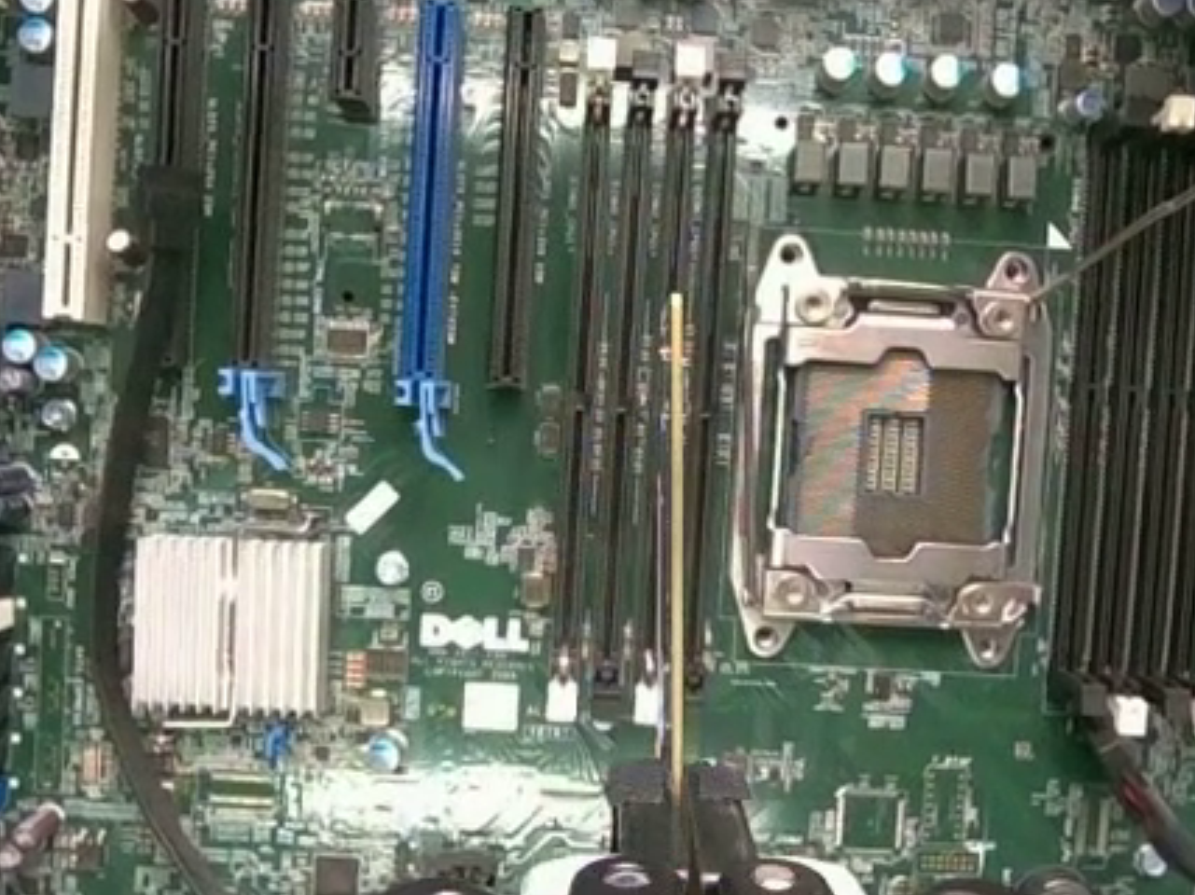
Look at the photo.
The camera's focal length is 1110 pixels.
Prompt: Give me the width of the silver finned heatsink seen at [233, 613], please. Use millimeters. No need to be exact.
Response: around 47 mm

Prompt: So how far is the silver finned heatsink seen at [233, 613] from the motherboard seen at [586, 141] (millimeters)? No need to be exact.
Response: around 142 mm

